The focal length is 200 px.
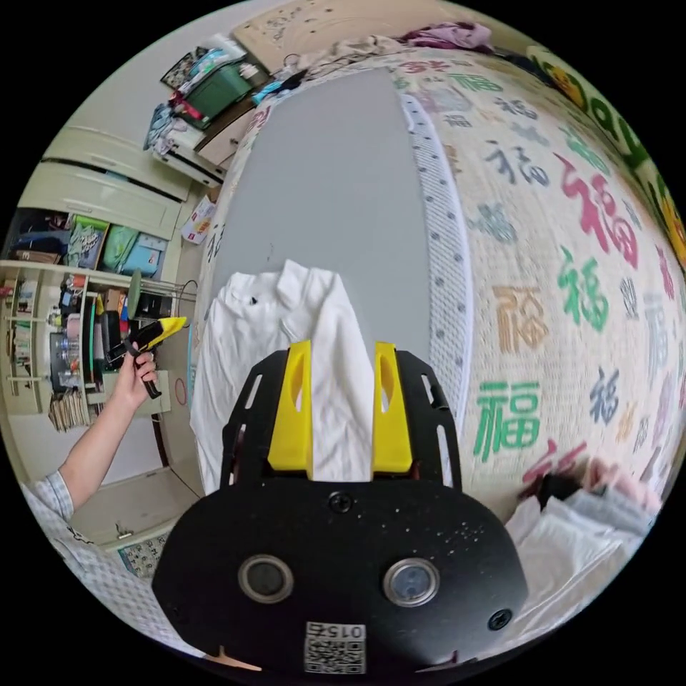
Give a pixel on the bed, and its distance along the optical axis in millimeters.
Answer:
(507, 236), 201 millimeters

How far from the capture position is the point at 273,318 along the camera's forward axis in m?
0.338

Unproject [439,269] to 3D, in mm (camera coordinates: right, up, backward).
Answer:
(124, 106, -239)

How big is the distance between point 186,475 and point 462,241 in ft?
10.052

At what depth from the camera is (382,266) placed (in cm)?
26.8

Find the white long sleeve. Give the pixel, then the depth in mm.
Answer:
[250, 336], 356 mm

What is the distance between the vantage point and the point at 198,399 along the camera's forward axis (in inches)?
15.78

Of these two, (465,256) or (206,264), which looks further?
(206,264)

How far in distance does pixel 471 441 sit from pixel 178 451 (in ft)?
9.342

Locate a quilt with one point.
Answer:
[557, 286]

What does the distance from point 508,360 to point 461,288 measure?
0.368ft

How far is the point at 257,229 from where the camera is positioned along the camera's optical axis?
1.222 feet

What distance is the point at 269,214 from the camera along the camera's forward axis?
14.16 inches

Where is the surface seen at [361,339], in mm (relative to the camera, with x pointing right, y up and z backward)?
(22, 14, -278)

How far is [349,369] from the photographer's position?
0.908 ft

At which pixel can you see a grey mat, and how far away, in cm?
(321, 179), 30.9 cm

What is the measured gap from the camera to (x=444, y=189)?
22.9 centimetres

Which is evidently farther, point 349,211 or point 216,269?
point 216,269

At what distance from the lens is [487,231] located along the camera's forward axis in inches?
8.39

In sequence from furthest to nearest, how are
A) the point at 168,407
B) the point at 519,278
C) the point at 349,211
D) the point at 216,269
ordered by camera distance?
the point at 168,407 → the point at 216,269 → the point at 349,211 → the point at 519,278

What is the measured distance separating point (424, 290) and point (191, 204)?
265.2cm
